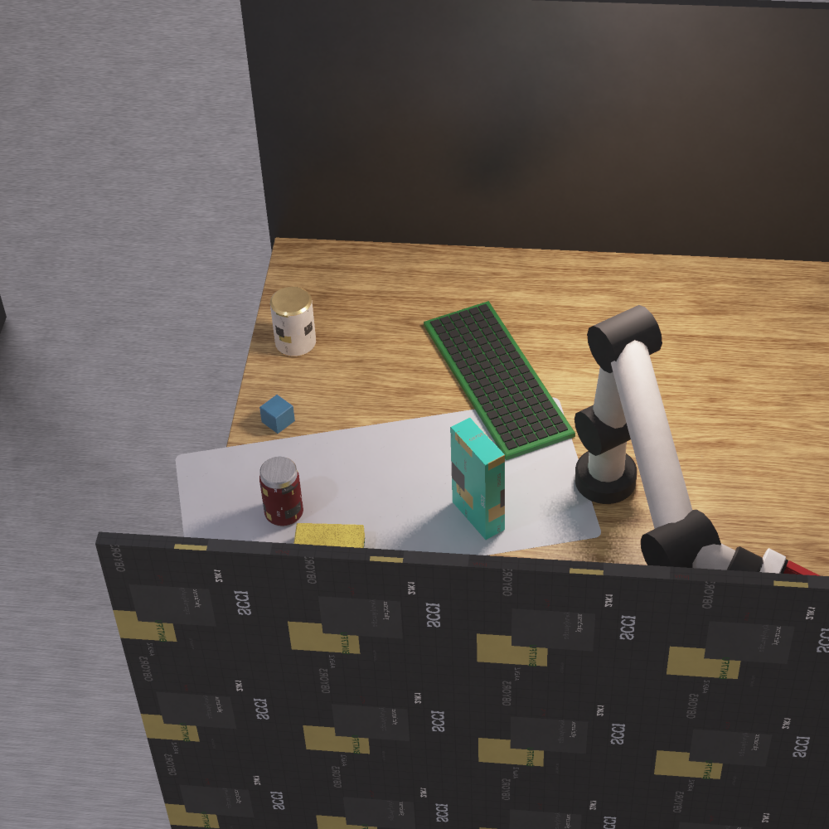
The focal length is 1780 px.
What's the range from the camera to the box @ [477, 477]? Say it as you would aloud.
two hundred eighty centimetres
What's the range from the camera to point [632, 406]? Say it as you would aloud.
two hundred sixty centimetres
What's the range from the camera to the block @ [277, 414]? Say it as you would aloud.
three hundred four centimetres
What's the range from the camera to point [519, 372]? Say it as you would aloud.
three hundred twelve centimetres
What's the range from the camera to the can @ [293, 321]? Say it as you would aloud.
three hundred twelve centimetres
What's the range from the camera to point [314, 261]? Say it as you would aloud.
three hundred thirty-six centimetres
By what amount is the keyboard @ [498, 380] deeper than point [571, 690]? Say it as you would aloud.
sixty-eight centimetres
